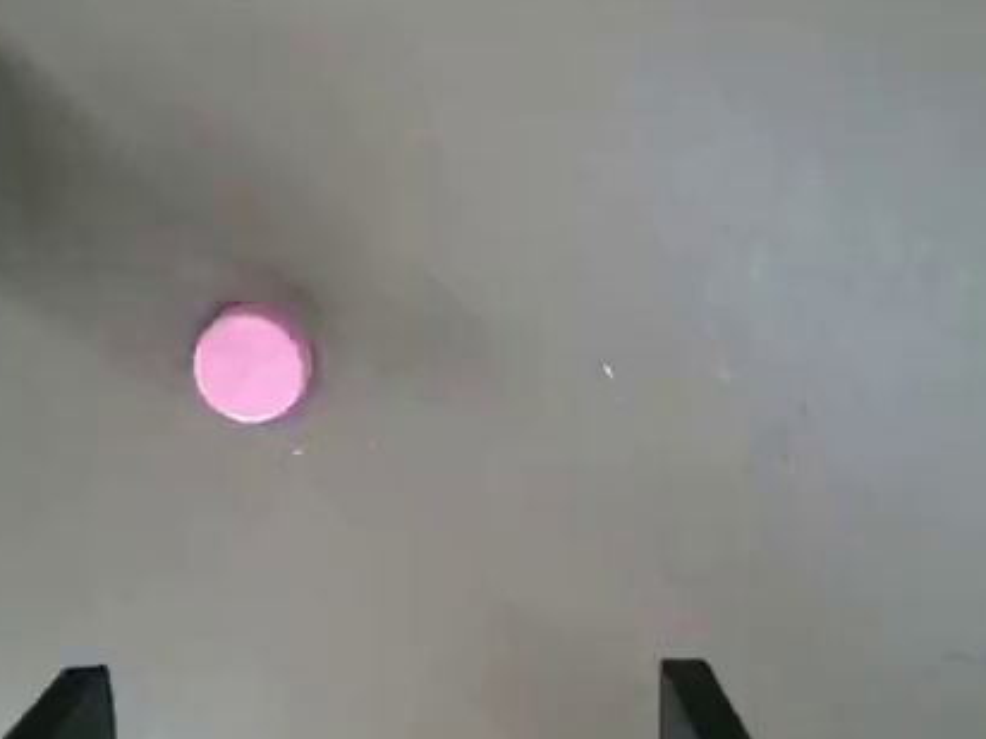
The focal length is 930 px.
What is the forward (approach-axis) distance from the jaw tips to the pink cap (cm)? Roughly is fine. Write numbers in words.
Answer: Seventeen centimetres.
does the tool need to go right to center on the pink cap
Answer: No.
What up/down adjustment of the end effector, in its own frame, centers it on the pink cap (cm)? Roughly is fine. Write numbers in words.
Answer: Up three centimetres.
